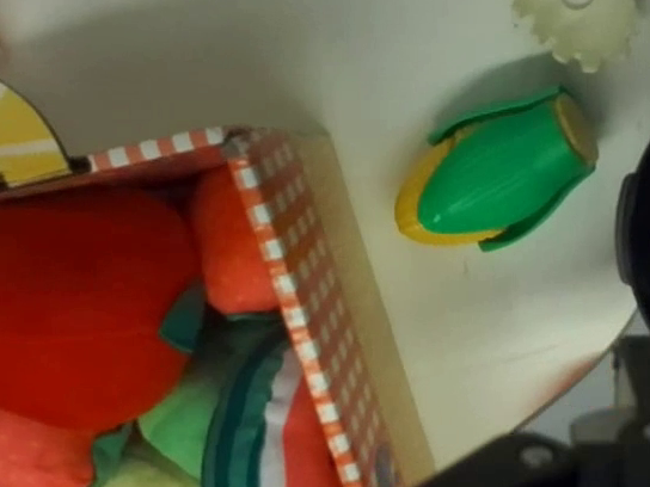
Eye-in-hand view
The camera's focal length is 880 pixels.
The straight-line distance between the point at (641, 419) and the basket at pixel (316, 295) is 6.5 inches.
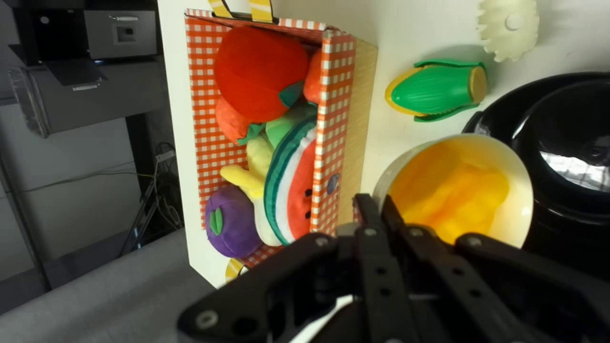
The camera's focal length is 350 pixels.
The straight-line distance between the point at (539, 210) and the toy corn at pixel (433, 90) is 4.5 inches.
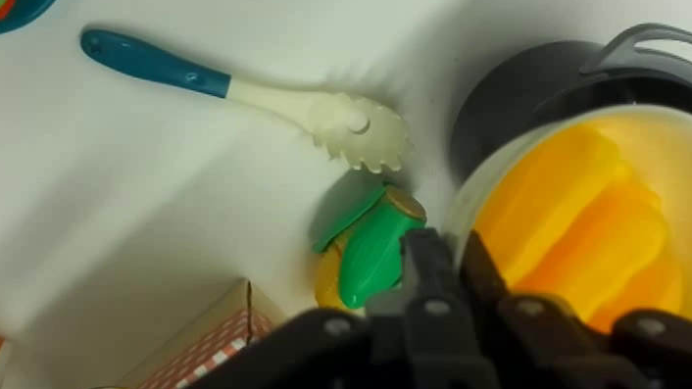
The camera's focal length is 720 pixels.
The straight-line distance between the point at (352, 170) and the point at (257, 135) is 2.2 inches.
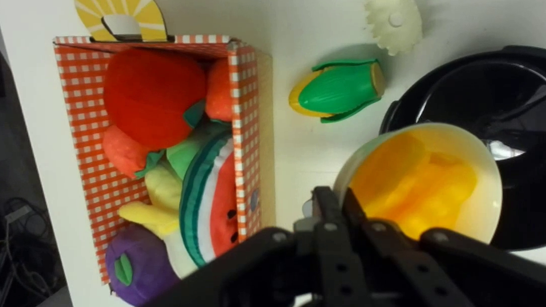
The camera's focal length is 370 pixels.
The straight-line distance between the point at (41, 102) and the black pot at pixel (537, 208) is 22.5 inches.
